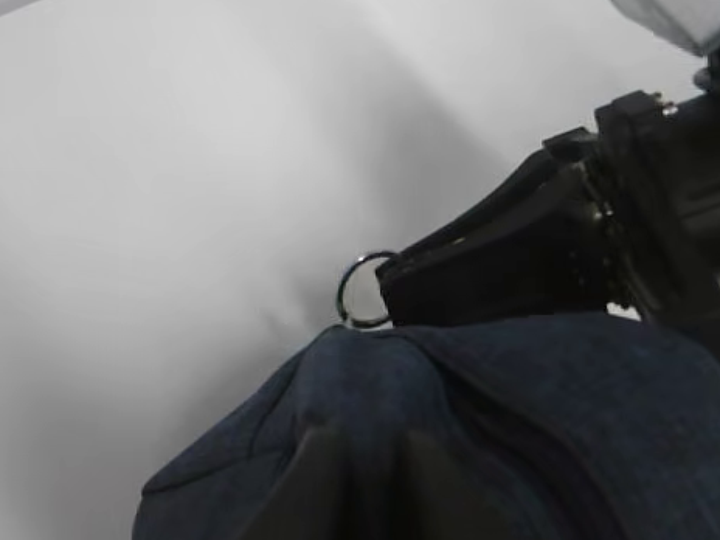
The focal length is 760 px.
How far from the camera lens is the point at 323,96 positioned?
0.45 meters

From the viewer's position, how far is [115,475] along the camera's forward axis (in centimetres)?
34.1

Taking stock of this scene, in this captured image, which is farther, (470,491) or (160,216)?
(160,216)

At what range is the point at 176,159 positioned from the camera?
41.8cm

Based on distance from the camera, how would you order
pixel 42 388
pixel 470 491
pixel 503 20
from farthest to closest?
pixel 503 20 → pixel 42 388 → pixel 470 491

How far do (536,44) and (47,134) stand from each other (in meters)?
0.30

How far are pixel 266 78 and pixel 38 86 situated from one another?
4.99 inches

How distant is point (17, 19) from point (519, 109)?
0.30 meters

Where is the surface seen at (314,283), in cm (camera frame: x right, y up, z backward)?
(-2.4, -0.7, -39.6)

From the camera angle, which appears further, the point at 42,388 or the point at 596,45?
the point at 596,45

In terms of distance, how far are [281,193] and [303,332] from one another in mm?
83

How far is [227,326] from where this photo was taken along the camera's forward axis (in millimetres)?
379

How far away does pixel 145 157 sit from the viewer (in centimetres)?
41.6

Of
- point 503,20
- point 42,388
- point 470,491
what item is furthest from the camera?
point 503,20

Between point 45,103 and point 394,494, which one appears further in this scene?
point 45,103

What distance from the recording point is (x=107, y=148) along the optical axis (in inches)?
16.35

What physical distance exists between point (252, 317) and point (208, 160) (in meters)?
0.10

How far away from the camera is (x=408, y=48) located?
18.66 inches

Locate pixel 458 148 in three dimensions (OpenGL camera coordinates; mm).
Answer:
(58, 71, -445)

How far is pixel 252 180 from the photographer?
0.42 meters

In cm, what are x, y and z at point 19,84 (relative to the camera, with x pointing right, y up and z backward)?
(-18.9, 10.3, -42.5)

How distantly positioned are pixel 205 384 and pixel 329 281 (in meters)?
0.08

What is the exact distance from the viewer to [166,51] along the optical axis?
0.45 meters
